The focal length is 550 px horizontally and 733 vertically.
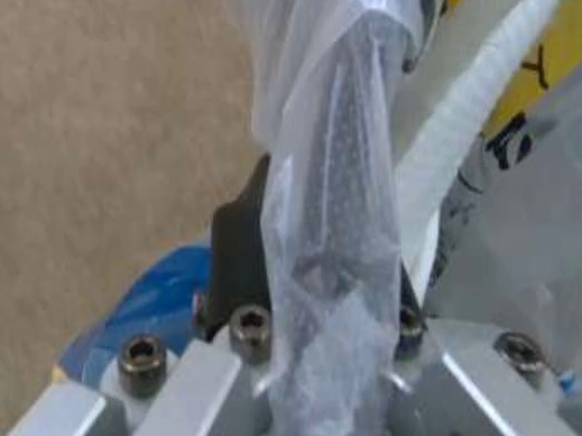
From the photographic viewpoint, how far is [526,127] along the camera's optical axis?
0.692 ft

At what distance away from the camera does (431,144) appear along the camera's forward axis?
13.7 cm

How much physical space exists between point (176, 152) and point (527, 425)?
464 mm

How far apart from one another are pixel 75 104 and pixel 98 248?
0.109m

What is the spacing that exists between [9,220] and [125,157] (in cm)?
10.8

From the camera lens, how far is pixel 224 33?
1.892 ft

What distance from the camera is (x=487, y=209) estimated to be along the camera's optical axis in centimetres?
24.0

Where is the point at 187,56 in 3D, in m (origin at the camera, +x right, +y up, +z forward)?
(-0.105, 0.124, 0.552)

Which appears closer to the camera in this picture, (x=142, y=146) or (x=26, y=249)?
(x=26, y=249)

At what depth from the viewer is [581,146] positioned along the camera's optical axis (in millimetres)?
218

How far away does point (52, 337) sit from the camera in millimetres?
428

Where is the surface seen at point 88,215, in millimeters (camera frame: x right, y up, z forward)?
(-178, 2, 467)

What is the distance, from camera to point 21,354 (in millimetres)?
417

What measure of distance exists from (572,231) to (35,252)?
388mm

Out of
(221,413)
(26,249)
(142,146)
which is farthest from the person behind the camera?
(142,146)

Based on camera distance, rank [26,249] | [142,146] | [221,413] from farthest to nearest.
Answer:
1. [142,146]
2. [26,249]
3. [221,413]

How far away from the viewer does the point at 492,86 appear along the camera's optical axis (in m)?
0.140

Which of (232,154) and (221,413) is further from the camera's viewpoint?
(232,154)

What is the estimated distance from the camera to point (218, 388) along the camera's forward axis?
8.2 cm

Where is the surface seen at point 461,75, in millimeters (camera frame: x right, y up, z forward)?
(42, 26, 139)

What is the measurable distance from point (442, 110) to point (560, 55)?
66mm

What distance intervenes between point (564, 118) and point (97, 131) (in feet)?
1.310

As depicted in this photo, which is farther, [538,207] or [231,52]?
[231,52]
